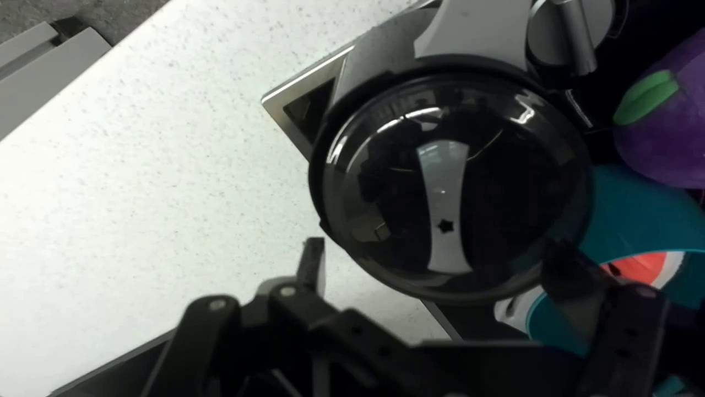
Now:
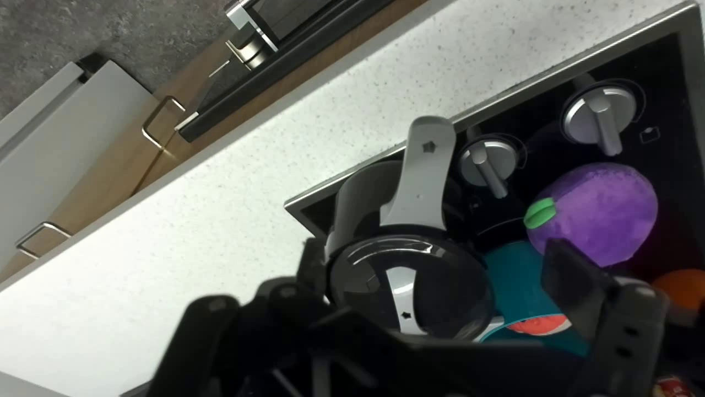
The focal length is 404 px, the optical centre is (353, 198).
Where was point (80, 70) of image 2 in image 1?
[54, 32]
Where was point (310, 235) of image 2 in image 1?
[295, 151]
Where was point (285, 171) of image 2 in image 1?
[265, 38]
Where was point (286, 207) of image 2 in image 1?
[264, 103]
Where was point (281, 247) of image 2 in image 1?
[255, 175]
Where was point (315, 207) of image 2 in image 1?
[303, 106]
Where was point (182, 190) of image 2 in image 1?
[116, 71]
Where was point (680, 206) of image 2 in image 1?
out of view
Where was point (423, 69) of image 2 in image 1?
out of view
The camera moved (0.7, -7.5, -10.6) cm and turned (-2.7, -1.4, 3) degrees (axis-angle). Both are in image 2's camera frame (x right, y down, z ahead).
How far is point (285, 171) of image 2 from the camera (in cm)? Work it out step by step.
In image 1: (265, 38)
Lens distortion: small
With the camera's turn undone = (265, 38) rotated by (2.7, 1.4, -3) degrees = (265, 21)
Parallax in y = 21 - 171 = -150 px
Pixels from centre = 21 - 198 = -177 px
Depth = (focal length * move down - pixels from centre * move ahead) / parallax = (404 * (-7.5) - (-177) * (-10.6)) / (-150) = (-3030 - 1876.2) / (-150) = -4906.2 / (-150) = 32.7 cm
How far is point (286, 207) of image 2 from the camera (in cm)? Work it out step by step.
In image 1: (264, 103)
Lens distortion: small
With the camera's turn undone = (264, 103) rotated by (2.7, 1.4, -3) degrees = (268, 88)
Parallax in y = 88 - 207 = -119 px
Pixels from centre = 88 - 198 = -110 px
Depth = (focal length * move down - pixels from centre * move ahead) / parallax = (404 * (-7.5) - (-110) * (-10.6)) / (-119) = (-3030 - 1166) / (-119) = -4196 / (-119) = 35.3 cm
